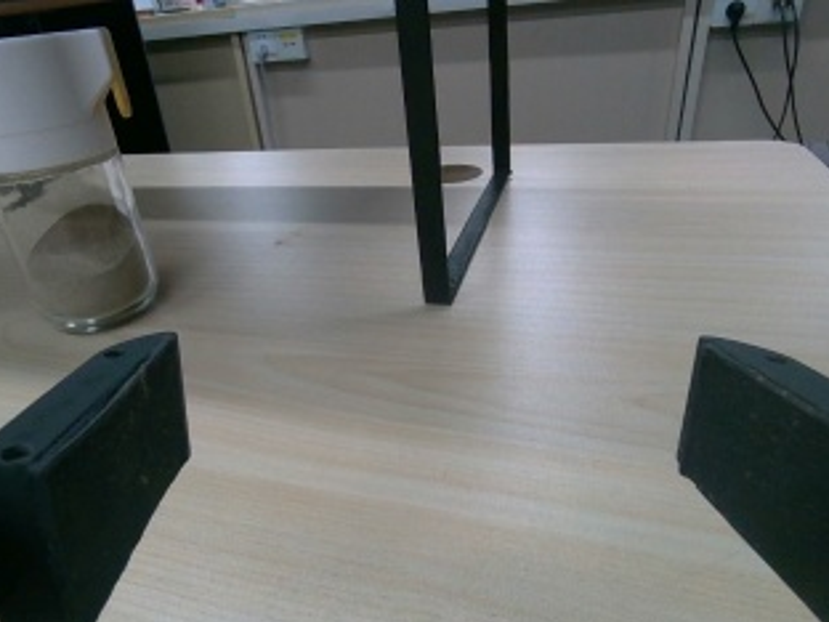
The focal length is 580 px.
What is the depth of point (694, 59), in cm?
131.7
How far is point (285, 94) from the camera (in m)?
1.690
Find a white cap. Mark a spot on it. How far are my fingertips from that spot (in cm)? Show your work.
Where the fingertips would meet: pixel (423, 352), depth ~ 11.2 cm
White cap: pixel (19, 86), depth ~ 27.5 cm
Forward = object depth - fingertip depth = 27.5 - 11.2 = 16.3 cm
Right of the fingertips ~ -18.0 cm
Down from the fingertips ~ -11.8 cm
Total distance = sqrt(forward**2 + right**2 + down**2) = sqrt(16.3**2 + (-18.0)**2 + (-11.8)**2) = 27.0 cm
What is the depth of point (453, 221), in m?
0.437
